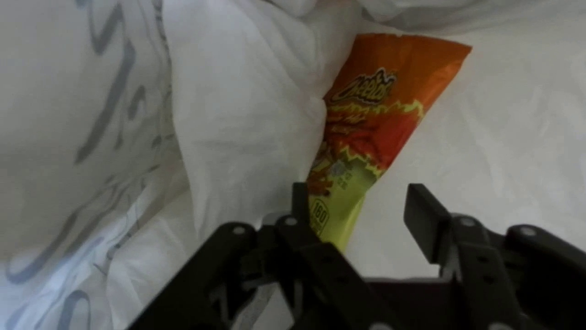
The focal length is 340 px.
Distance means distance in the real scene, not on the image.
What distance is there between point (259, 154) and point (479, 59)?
0.411 ft

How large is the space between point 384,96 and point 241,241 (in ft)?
0.371

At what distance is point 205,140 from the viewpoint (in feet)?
0.425

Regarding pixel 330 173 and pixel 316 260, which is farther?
pixel 330 173

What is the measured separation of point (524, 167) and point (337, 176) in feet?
0.279

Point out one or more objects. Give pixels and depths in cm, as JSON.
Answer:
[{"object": "liner", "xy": [249, 123], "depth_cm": 14.0}]

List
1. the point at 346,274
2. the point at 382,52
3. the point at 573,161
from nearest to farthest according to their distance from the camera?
1. the point at 346,274
2. the point at 573,161
3. the point at 382,52

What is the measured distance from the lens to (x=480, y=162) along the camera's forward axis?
6.63 inches

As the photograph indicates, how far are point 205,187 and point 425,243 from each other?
94 millimetres

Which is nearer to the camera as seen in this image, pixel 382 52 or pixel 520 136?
pixel 520 136

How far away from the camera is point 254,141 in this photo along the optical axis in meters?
0.143

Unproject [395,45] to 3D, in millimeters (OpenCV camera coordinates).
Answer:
(54, -65, 181)

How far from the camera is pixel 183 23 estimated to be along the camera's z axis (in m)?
0.118

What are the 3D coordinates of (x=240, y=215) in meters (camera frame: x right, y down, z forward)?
(-0.024, 0.021, 0.146)

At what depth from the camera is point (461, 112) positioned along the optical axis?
18.2 centimetres

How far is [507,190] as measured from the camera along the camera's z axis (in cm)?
15.2

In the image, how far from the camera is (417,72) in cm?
16.1

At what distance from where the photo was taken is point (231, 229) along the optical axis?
0.376 ft
